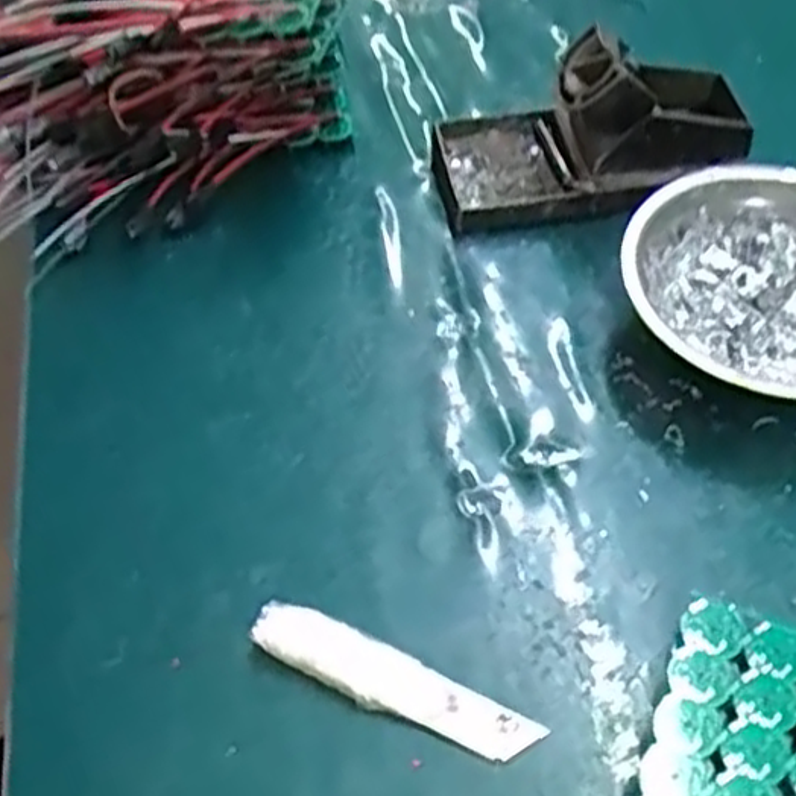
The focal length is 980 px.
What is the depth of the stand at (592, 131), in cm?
46.8
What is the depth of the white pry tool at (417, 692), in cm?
34.4
